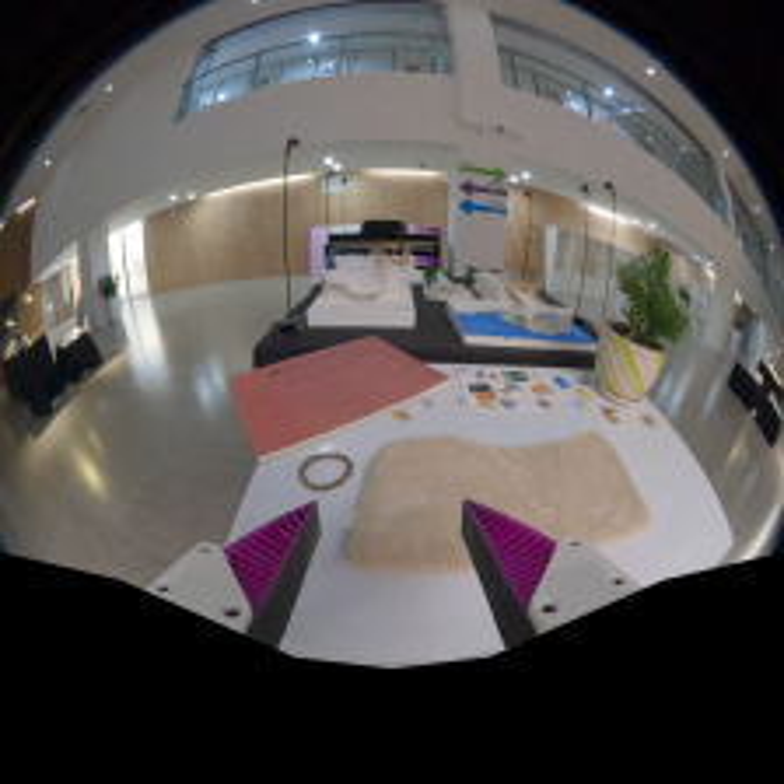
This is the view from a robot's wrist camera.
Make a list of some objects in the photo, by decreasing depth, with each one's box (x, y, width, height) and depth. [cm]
black machine: [326, 220, 115, 50]; 342.1 cm
sticker sheet: [455, 368, 143, 45]; 57.6 cm
red folder: [228, 336, 224, 126]; 49.7 cm
beige towel: [346, 430, 302, 144]; 30.6 cm

